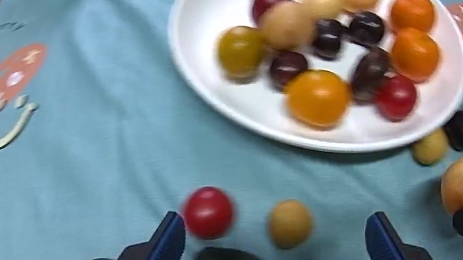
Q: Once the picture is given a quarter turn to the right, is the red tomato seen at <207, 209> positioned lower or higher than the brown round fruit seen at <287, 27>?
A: higher
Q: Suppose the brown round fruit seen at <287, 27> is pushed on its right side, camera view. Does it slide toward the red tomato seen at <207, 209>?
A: yes
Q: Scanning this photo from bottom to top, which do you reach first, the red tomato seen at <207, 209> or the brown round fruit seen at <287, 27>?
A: the red tomato
